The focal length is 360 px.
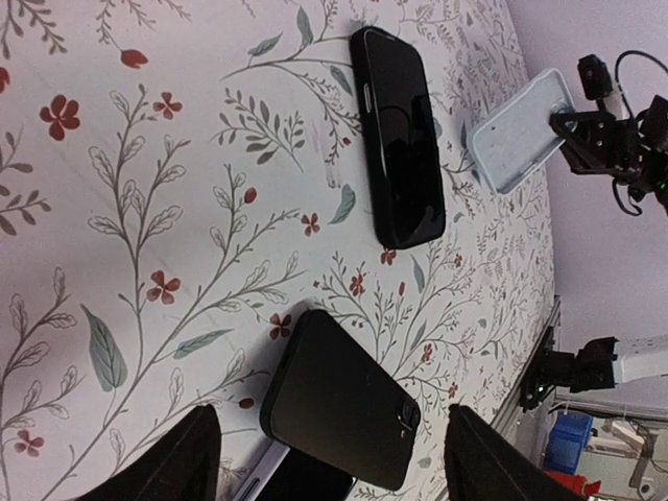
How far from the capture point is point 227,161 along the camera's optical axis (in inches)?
5.97

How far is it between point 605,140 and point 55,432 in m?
0.491

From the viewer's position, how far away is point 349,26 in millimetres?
208

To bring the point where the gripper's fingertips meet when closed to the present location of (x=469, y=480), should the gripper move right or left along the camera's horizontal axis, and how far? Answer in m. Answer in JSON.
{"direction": "right", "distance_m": 0.036}

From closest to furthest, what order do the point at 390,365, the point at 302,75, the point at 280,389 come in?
the point at 280,389 < the point at 302,75 < the point at 390,365

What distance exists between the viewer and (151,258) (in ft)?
0.420

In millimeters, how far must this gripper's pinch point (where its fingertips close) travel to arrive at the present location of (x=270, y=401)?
60

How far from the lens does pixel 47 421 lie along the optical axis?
93 millimetres

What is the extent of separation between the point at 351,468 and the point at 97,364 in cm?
14.4

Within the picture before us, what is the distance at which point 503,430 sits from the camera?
1.412 feet

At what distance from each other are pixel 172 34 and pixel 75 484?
19.7 cm

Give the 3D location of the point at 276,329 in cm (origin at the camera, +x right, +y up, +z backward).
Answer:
(-2.7, -4.1, -16.9)

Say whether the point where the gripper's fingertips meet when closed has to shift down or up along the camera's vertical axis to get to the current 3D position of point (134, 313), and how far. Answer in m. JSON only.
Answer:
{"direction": "up", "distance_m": 0.025}

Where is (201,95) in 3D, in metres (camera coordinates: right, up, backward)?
(-0.057, 0.067, -0.142)

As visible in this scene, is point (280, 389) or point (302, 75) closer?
point (280, 389)

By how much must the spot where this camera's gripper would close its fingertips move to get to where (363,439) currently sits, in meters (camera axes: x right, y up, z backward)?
(0.019, -0.063, -0.094)

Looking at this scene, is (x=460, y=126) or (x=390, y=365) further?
(x=460, y=126)

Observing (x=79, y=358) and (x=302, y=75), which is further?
(x=302, y=75)

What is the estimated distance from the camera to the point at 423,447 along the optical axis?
270 mm

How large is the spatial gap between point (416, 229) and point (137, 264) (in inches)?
6.79

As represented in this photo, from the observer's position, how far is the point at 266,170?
166 mm

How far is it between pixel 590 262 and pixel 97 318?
80.0 cm

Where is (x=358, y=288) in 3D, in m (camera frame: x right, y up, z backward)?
(0.016, -0.026, -0.211)

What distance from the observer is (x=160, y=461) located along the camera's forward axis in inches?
2.41

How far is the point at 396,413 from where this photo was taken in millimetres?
218

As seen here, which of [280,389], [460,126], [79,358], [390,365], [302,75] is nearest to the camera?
[79,358]

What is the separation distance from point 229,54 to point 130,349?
0.455ft
